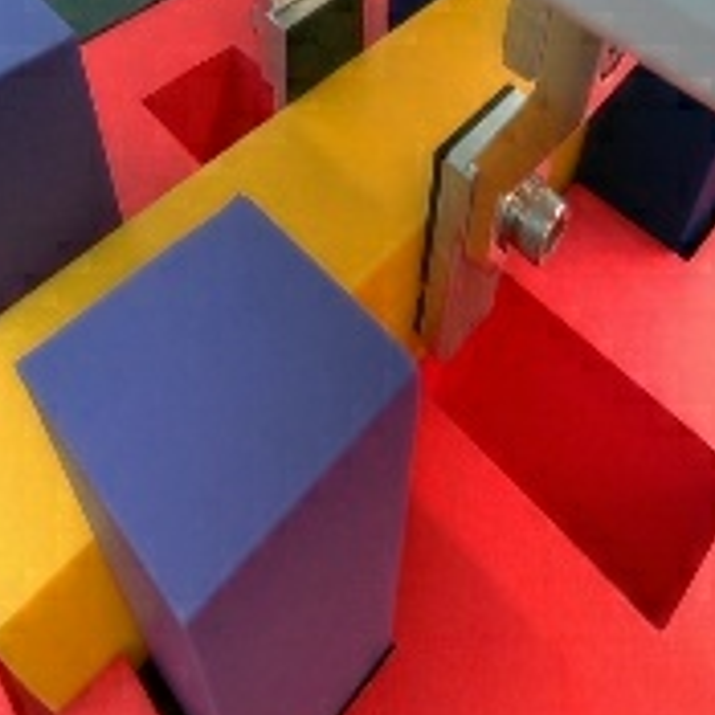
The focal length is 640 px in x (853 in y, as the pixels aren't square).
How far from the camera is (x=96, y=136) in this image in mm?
110

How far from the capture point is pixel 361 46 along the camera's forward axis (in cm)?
14.2

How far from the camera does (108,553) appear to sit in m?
0.08

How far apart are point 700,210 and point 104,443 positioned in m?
0.15

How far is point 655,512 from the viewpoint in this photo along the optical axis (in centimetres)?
14.6

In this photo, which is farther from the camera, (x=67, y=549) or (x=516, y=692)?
(x=516, y=692)

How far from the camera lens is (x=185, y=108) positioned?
0.20 m

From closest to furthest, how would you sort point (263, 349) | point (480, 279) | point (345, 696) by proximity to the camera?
1. point (263, 349)
2. point (345, 696)
3. point (480, 279)

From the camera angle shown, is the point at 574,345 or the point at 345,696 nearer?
the point at 345,696

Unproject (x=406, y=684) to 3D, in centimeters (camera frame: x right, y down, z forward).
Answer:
(0.8, 4.0, 10.4)

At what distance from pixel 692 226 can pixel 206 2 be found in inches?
6.12

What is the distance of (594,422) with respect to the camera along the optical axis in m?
0.15

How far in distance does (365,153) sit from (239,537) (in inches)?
3.28

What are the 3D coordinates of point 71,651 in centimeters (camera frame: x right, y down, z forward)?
(-4.1, 3.2, 8.9)

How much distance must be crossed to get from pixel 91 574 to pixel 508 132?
0.08 meters

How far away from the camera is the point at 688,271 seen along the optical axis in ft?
0.50

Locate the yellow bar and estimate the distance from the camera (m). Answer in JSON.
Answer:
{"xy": [14, 451], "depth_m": 0.088}

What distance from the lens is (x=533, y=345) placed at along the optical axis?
0.505 ft
